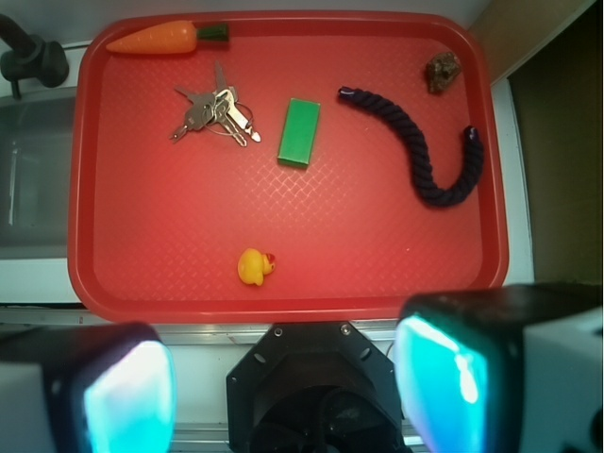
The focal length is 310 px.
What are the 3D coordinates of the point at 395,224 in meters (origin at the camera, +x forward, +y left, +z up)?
(0.302, -0.106, 0.007)

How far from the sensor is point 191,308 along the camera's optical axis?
281 mm

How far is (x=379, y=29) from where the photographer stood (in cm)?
31.3

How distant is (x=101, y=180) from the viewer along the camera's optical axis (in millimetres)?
296

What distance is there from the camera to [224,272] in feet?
0.960

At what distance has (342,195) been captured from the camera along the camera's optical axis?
302 mm

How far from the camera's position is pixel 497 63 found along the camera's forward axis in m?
0.293

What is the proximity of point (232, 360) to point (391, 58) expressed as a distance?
343mm

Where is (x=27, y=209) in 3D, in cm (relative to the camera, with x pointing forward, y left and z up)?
(29.5, 26.1, 2.1)

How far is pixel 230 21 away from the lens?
301mm

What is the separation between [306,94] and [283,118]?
0.112 feet

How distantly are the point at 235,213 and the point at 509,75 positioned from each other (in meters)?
0.332

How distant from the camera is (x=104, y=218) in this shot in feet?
0.961

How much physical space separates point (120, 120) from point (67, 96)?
0.070 meters

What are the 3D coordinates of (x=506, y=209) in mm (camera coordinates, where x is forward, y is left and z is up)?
(309, -226, 22)

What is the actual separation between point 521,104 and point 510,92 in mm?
20

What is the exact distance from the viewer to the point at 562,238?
0.274 metres

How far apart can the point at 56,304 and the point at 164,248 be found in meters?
0.122
